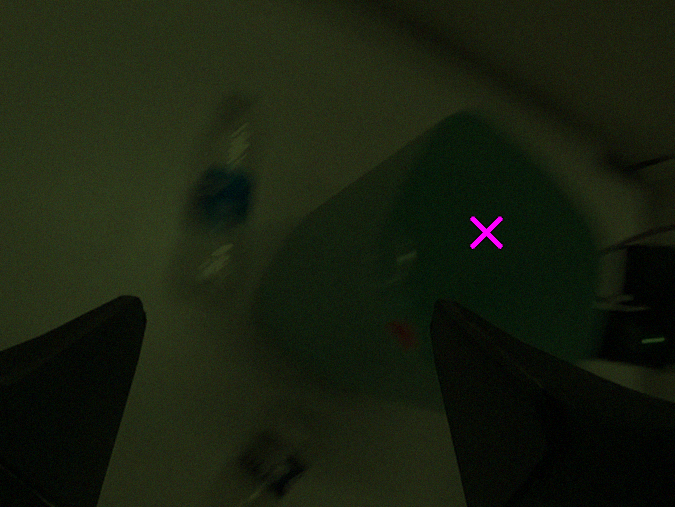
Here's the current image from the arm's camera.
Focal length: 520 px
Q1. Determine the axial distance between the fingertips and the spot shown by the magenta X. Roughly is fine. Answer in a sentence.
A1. Projected onto the approach axis, the distance from the fingertips to the spot shown by the magenta X comes to 26 cm.

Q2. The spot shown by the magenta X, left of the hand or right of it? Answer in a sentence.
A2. To line up with the spot shown by the magenta X, the gripper must shift right.

